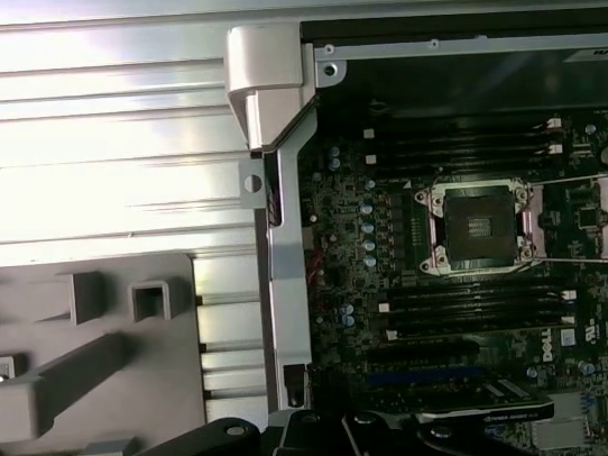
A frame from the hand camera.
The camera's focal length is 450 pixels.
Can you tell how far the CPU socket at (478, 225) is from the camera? That's 14.1 in.
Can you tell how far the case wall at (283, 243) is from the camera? That's 8.6 in.
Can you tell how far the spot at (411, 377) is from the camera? That's 13.5 in.
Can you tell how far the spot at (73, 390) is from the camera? That's 10.8 in.
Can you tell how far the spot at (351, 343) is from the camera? That's 13.9 in.
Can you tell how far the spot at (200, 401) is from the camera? That's 14.3 in.
